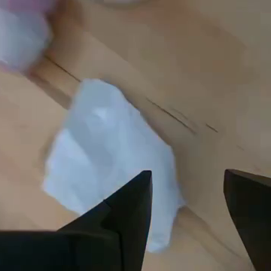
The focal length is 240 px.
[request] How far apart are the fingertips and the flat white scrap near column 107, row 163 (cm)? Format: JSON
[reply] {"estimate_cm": 5.4}
